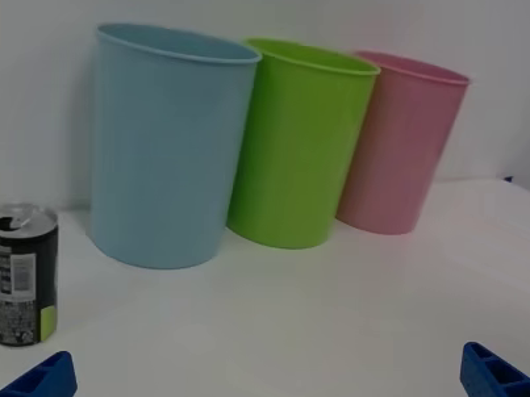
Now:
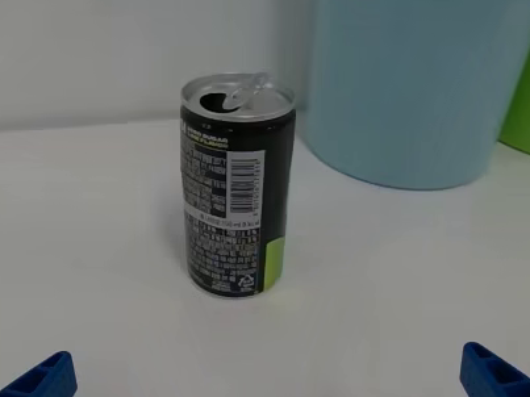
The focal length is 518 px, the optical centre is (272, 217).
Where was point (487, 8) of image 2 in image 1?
[193, 158]
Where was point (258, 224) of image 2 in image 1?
[33, 297]
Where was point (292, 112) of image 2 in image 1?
[55, 228]
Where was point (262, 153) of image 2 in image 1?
[34, 255]
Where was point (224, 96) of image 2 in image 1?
[11, 219]
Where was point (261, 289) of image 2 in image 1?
[39, 340]
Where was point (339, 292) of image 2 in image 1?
[94, 339]
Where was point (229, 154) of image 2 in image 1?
[12, 256]
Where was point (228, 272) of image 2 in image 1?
[14, 330]
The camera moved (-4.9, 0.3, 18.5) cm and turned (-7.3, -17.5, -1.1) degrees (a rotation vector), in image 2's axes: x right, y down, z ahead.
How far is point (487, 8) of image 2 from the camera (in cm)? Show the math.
In image 1: (193, 158)
Lens distortion: small
With the camera's turn undone = (193, 158) rotated by (7.3, 17.5, 1.1) degrees = (355, 89)
Parallax in x = 355 - 487 = -132 px
Pixels from centre = 355 - 272 = 83 px
Depth = (focal length × move right - pixels from centre × move ahead) / parallax = (518 × (-4.9) - 83 × 18.5) / (-132) = (-2538.2 - 1535.5) / (-132) = -4073.7 / (-132) = 30.9 cm
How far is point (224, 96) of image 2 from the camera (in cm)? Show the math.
In image 1: (11, 219)
Lens distortion: small
With the camera's turn undone = (11, 219) rotated by (7.3, 17.5, 1.1) degrees = (187, 152)
Parallax in y = 152 - 96 = 56 px
Pixels from centre = 152 - 217 = -65 px
Depth = (focal length × move down - pixels from centre × move ahead) / parallax = (518 × 0.3 - (-65) × 18.5) / 56 = (155.4 - (-1202.5)) / 56 = 1357.9 / 56 = 24.2 cm
